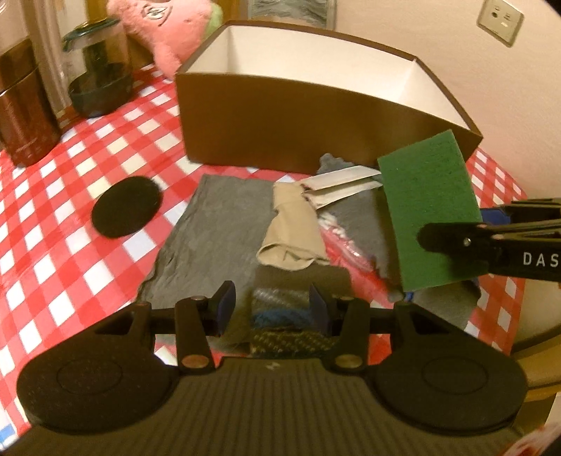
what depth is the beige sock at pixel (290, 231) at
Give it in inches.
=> About 8.8 inches
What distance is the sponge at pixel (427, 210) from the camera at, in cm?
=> About 16.1 centimetres
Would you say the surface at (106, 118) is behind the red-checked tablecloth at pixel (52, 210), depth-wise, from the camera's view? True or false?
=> True
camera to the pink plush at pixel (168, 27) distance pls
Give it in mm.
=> About 334 millimetres
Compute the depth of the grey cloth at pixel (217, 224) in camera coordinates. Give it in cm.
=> About 25.0 centimetres
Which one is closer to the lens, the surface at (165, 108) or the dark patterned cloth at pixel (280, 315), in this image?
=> The dark patterned cloth at pixel (280, 315)
